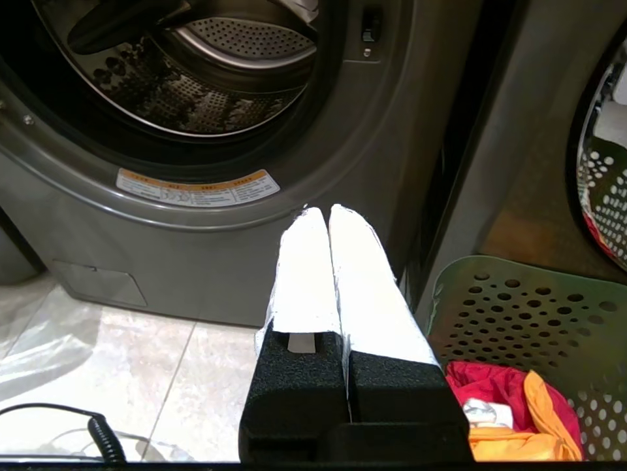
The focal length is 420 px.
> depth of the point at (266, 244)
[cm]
65.6cm
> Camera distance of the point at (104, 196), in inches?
25.1in
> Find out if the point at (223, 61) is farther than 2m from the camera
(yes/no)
no
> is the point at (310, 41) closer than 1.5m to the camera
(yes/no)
yes
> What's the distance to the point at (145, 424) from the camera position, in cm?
72.8cm
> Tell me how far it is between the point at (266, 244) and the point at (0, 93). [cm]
42.0cm
